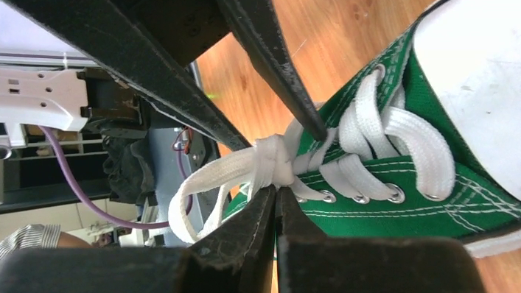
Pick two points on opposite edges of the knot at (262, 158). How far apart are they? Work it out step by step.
True size ≈ 2.1 cm
Endpoints: (256, 140), (271, 184)
Size in pixels = √((271 − 256)² + (184 − 140)²) = 46 px
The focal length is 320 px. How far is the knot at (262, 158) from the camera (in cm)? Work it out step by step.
Depth = focal length × true size / size in pixels = 320 × 2.1 / 46 = 14.6 cm
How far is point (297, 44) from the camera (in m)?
0.24
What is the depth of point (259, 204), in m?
0.12
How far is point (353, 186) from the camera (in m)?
0.13
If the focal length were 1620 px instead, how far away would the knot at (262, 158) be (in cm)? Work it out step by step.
Depth = focal length × true size / size in pixels = 1620 × 2.1 / 46 = 74.0 cm
